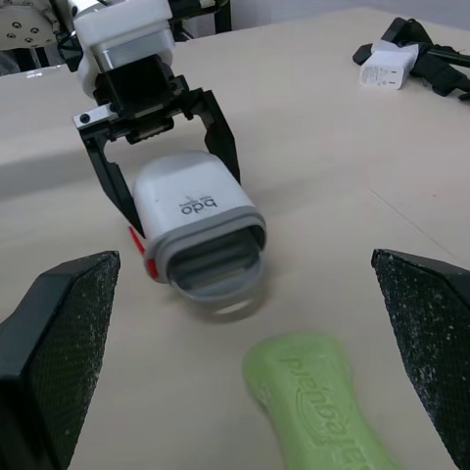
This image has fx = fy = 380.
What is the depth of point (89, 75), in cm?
22.9
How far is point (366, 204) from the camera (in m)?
0.294
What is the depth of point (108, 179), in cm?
23.3
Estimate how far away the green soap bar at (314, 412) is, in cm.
15.6
